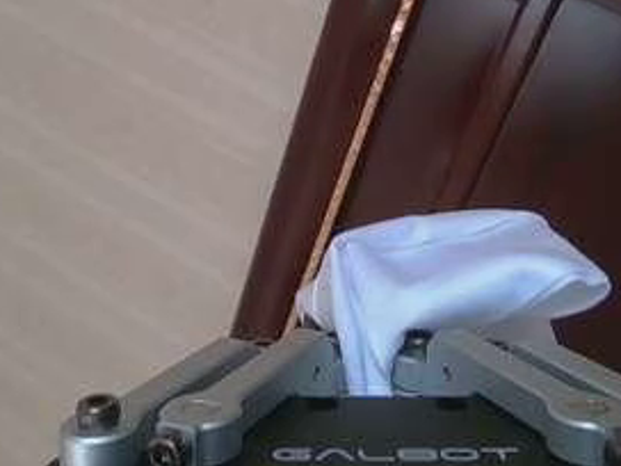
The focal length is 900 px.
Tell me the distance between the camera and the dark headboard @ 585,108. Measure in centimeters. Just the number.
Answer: 48.7
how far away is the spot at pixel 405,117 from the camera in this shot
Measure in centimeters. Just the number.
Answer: 53.3
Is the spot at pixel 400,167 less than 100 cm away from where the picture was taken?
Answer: yes
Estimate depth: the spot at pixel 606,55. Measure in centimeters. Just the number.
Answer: 46.8
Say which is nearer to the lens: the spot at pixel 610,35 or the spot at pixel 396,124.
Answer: spot at pixel 610,35
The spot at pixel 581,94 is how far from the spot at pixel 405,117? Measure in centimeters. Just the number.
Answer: 10.4
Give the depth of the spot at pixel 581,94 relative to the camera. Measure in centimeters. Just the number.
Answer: 48.4
